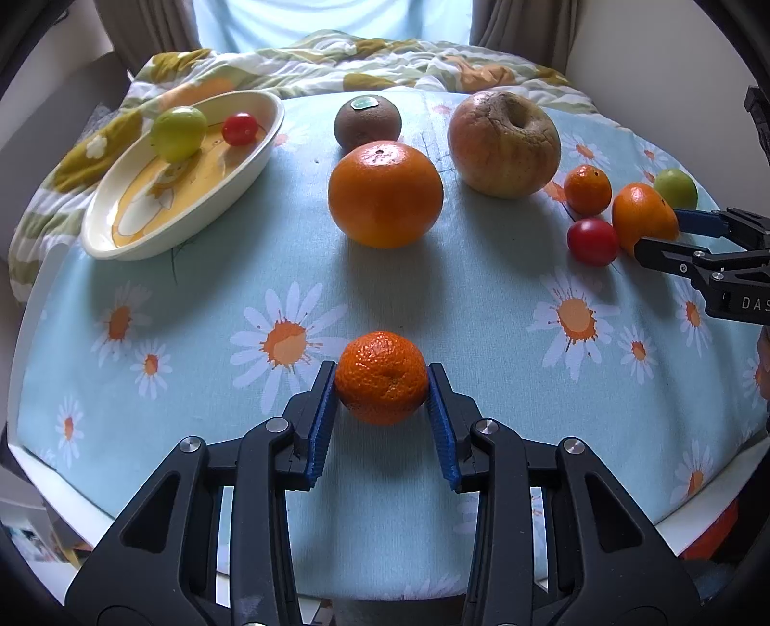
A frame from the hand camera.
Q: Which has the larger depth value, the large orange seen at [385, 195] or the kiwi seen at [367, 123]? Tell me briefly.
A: The more distant is the kiwi.
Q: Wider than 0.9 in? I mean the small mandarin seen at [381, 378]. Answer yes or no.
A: yes
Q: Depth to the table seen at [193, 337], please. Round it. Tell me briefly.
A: Approximately 5 in.
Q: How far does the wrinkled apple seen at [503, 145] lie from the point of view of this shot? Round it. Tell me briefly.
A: Roughly 5 in from the viewpoint.
